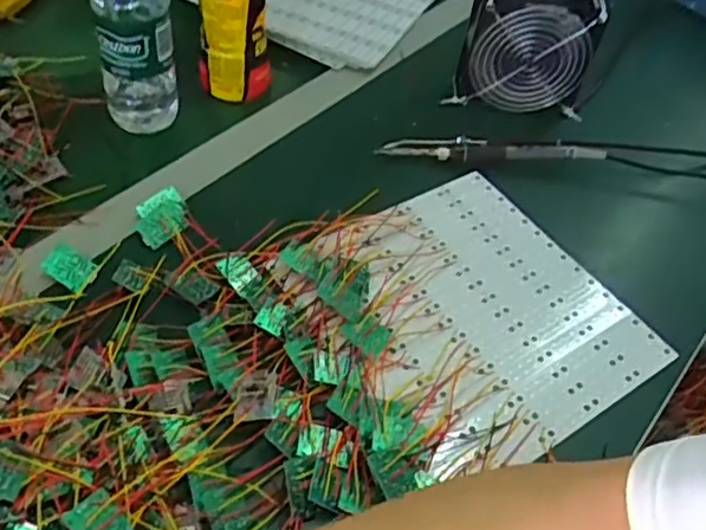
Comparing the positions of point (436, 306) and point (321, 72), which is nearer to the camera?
point (436, 306)

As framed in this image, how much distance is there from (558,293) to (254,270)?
0.814 feet

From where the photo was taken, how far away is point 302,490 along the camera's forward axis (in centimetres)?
43.0

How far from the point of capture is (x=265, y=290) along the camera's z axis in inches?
20.70

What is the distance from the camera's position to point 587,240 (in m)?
0.695

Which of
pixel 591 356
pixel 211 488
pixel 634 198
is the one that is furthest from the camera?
pixel 634 198

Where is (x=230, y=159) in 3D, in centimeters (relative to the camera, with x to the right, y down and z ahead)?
(-11.6, -10.0, 66.4)

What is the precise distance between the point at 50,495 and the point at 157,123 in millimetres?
394

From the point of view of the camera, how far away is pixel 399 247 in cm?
58.4

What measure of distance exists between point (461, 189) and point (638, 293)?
0.242 metres

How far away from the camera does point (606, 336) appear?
1.821ft

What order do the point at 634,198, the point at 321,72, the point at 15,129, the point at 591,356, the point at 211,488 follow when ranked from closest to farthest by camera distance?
the point at 211,488 → the point at 591,356 → the point at 15,129 → the point at 634,198 → the point at 321,72

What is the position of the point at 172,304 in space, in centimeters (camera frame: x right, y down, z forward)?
(-13.2, 2.9, 51.4)

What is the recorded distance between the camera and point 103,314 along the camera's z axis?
48.4 centimetres

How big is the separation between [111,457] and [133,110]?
36.1 cm

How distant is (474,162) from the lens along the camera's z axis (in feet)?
2.183

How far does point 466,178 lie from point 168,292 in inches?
11.69

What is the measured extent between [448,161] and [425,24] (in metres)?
0.263

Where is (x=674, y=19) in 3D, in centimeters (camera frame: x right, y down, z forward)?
(43.5, -33.2, 95.5)

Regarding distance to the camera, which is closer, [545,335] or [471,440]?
[471,440]

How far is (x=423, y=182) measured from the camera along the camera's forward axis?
25.55 inches

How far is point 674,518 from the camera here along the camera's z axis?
0.323m
